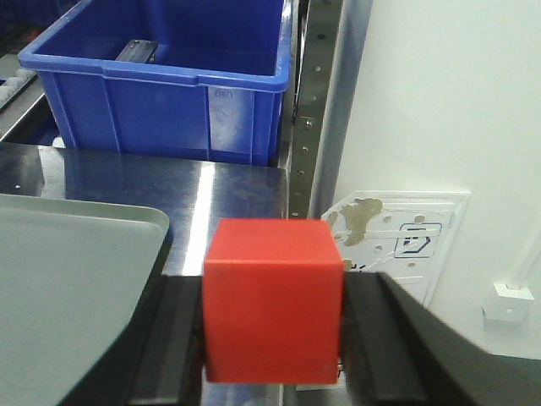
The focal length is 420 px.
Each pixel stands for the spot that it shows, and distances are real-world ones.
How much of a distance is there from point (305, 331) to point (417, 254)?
0.92 m

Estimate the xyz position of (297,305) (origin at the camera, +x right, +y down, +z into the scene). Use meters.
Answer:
(0.007, 0.028, 0.100)

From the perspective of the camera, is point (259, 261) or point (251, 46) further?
point (251, 46)

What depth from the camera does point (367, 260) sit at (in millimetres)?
947

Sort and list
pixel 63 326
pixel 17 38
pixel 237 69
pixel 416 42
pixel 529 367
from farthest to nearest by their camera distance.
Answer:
pixel 529 367 > pixel 17 38 > pixel 237 69 > pixel 416 42 > pixel 63 326

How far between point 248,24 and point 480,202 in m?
0.63

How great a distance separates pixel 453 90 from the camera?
75.6cm

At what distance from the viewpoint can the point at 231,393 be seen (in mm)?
333

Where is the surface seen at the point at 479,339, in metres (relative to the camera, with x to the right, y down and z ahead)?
(0.563, 0.409, 1.130)

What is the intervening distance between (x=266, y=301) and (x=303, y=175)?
68.0cm

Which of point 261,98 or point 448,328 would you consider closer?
point 448,328

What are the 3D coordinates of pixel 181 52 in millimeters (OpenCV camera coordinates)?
(-200, -306, 947)

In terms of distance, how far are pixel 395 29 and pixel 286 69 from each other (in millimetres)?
268

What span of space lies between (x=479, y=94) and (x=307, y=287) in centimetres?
78.0

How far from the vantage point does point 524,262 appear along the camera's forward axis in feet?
3.18

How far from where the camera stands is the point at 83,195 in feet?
1.72

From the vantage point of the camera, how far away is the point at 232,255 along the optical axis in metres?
0.10

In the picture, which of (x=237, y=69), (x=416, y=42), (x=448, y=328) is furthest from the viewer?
(x=237, y=69)

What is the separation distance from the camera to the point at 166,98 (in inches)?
21.93

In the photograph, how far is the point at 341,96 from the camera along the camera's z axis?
0.82 metres

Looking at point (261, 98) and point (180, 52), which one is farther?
point (180, 52)

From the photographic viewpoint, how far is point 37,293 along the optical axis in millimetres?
384

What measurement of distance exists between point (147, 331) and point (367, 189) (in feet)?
2.71
